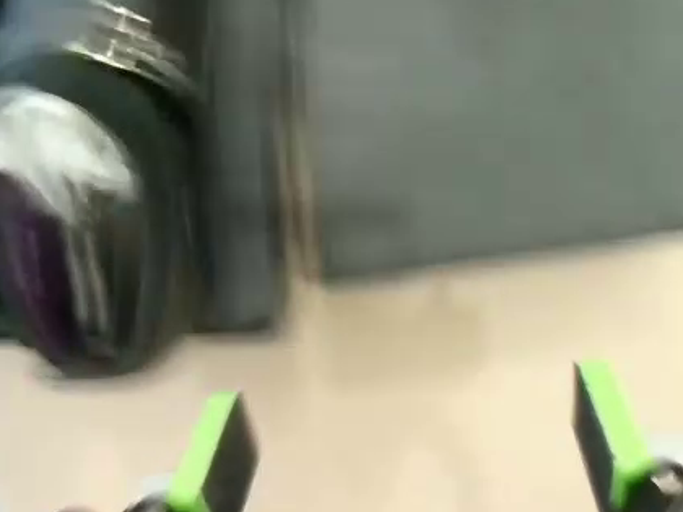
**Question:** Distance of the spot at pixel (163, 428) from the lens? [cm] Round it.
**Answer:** 34 centimeters.

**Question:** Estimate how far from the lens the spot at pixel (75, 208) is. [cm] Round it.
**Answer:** 18 centimeters.

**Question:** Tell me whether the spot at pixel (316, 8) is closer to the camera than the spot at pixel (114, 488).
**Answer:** Yep.

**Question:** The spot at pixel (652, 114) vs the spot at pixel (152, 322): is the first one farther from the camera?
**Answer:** Yep.

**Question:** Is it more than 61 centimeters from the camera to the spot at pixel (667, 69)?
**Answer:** Nope.

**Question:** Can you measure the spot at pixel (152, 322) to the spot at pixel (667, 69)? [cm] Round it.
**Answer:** 27 centimeters.

